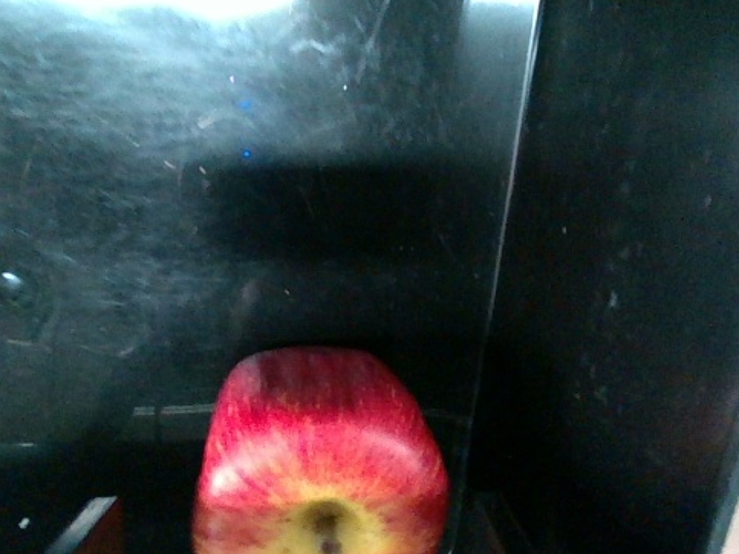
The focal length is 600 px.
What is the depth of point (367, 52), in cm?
16.7
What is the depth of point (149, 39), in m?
0.160
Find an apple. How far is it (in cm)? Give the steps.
Location: (320, 514)
Endpoints: (198, 490), (447, 490)
Size in the image = 447 - 198 = 249 px
True size ≈ 6.3 cm
Depth = focal length · true size / size in the image = 600 · 6.3 / 249 = 15.2 cm
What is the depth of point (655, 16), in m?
0.127
